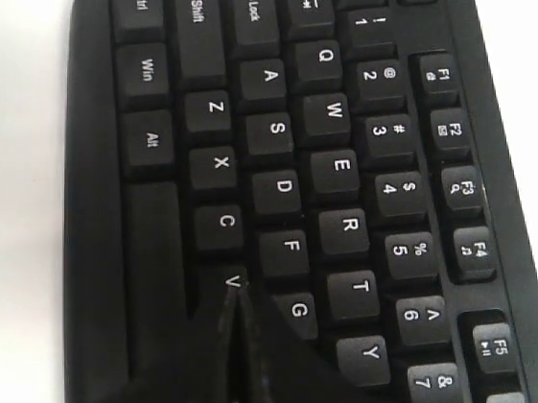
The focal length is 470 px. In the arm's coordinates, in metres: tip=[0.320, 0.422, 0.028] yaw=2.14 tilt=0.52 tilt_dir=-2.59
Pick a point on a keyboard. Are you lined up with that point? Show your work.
Keyboard: at (309, 149)
Going straight down, the gripper lands at: (233, 336)
Error right in the picture ≈ 0.024 m
Error up in the picture ≈ 0.058 m
Picture right, in the arm's axes = (cos(yaw), sin(yaw)) = (cos(2.14), sin(2.14)) = (-0.539, 0.842)
Picture up, in the arm's axes = (-sin(yaw), cos(yaw)) = (-0.842, -0.539)
Move = error right × picture right + error up × picture up = 0.024 × (-0.539, 0.842) + 0.058 × (-0.842, -0.539) = (-0.062, -0.011) m
Target = tip + move = (0.320, 0.422) + (-0.062, -0.011) = (0.258, 0.411) m
Distance to move = √((-0.062)² + (-0.011)²) = 0.063 m
Lined up (within 0.02 m)? 0.063 ≥ 0.02, so no
